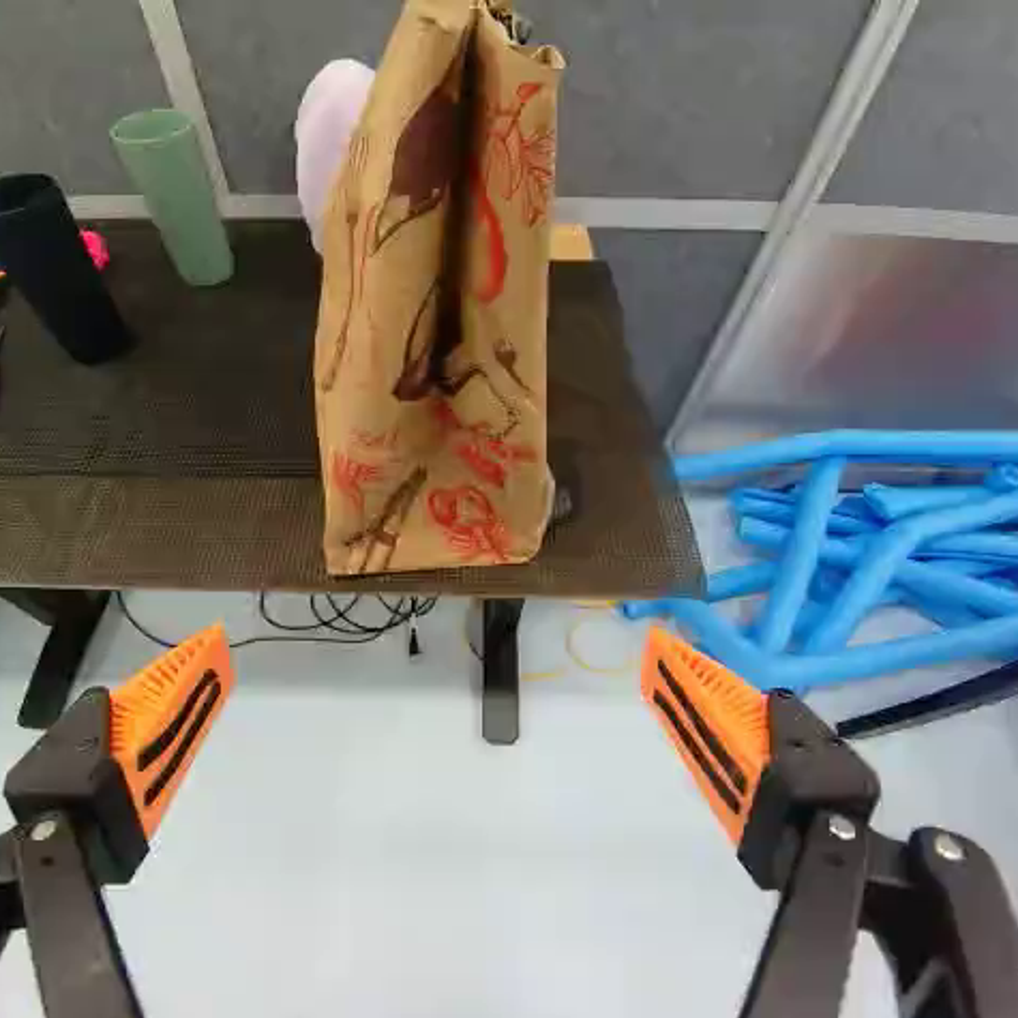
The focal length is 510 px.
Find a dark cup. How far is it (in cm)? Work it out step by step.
Position in the image: (50, 271)
Endpoints: (17, 289), (87, 247)
Size in pixels = sqrt((87 - 17)^2 + (289 - 247)^2) = 82 px
Actual size ≈ 8.0 cm
Distance from the camera = focal length * actual size / size in pixels = 510 * 8.0 / 82 = 49.8 cm
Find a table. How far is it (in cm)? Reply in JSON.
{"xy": [13, 502], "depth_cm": 47.0}
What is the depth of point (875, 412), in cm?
106.4
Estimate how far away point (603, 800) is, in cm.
90.5
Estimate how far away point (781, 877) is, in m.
0.11
